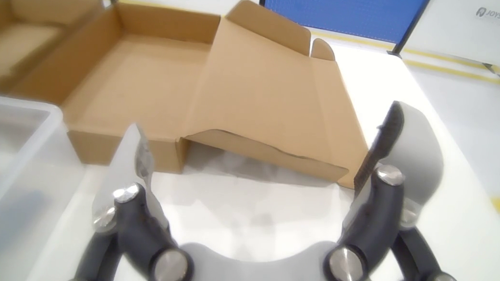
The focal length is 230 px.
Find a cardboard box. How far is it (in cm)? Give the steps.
Position in the image: (237, 83)
Edges: (31, 71), (348, 97)
Size in pixels = √((348 − 31)² + (97 − 71)²) = 318 px
Actual size ≈ 49.1 cm
Distance from the camera = focal length × actual size / size in pixels = 230 × 49.1 / 318 = 35.5 cm
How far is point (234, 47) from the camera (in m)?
0.402
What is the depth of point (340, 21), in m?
2.325
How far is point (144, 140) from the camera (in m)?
0.109
